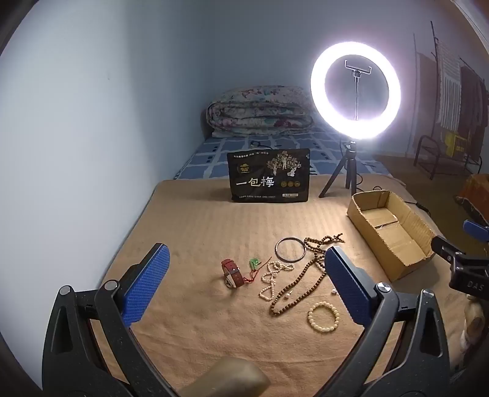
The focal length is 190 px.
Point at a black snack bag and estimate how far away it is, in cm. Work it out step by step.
Position in the image: (262, 175)
Edge pixels: (229, 176), (309, 175)
Size in pixels = √((309 − 229)² + (176 − 175)²) = 80 px
Real size ≈ 23.3 cm
Depth = focal length × real size / size in pixels = 190 × 23.3 / 80 = 55.3 cm
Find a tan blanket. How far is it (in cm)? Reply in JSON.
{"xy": [196, 321], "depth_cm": 27.3}
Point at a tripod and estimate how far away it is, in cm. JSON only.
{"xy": [348, 160], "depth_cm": 48.4}
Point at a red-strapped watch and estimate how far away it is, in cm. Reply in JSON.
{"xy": [233, 276], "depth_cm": 31.0}
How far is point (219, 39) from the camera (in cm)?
113.9
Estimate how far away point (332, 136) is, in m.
1.176
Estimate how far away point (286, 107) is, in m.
1.104
